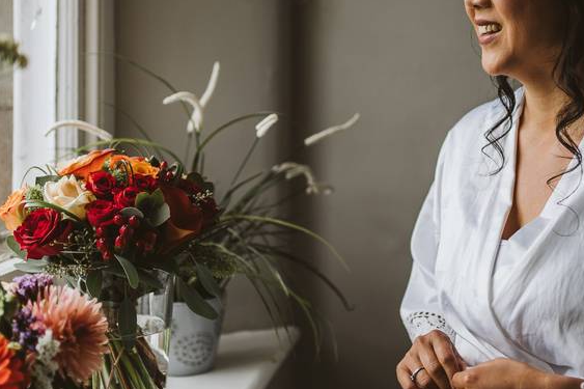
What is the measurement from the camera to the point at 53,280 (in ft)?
3.42

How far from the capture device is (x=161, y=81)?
172cm

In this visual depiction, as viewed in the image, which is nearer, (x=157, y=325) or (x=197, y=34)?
(x=157, y=325)

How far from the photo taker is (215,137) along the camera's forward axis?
5.87ft

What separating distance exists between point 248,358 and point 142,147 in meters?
0.53

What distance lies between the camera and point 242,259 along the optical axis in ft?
4.74

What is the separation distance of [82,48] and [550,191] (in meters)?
1.01

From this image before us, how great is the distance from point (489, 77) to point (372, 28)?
303 millimetres

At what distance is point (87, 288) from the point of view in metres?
1.08

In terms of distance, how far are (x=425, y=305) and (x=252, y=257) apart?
1.42ft

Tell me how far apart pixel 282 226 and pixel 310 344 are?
0.31 metres

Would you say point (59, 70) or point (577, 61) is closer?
point (577, 61)

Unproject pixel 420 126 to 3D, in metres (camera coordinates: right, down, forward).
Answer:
(0.31, -0.17, 1.84)

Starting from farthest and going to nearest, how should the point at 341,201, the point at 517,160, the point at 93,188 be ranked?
the point at 341,201 → the point at 517,160 → the point at 93,188

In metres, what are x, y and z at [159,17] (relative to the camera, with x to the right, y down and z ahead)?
(-0.30, -0.40, 1.72)

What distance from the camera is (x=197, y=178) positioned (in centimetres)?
118

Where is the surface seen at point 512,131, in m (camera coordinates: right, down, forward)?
(0.39, -0.11, 1.33)

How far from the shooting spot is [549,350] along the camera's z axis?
3.70 feet

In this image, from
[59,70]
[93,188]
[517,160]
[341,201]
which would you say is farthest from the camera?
[341,201]

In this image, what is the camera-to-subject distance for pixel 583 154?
114 cm

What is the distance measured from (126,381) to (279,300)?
80cm

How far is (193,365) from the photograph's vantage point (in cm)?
163

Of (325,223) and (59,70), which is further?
(325,223)
